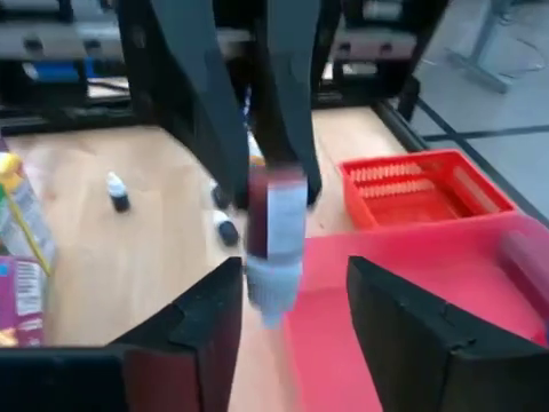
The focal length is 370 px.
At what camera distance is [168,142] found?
1.782ft

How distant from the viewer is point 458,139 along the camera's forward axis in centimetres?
215.3

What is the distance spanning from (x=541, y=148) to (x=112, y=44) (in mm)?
2509

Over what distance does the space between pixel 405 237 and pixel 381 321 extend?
0.276 metres

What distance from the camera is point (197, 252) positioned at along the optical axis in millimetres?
392

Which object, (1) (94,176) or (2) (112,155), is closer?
(1) (94,176)

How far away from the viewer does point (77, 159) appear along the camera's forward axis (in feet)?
1.655

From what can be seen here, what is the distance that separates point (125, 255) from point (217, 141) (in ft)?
1.060

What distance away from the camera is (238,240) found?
1.331 feet

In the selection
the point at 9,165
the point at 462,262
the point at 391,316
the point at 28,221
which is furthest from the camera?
the point at 462,262

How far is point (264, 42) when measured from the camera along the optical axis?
11.9cm

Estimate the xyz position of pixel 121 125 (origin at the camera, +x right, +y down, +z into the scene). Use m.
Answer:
(-0.240, -0.126, 0.569)

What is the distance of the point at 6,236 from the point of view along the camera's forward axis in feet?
0.929

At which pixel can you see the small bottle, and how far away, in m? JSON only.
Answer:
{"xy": [273, 234], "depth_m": 0.096}

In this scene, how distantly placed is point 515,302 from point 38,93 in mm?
411

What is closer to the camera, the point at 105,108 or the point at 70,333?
the point at 70,333

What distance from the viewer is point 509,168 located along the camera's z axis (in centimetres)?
195.0

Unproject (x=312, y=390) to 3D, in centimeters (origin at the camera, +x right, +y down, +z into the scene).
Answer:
(3.0, 14.6, 29.3)
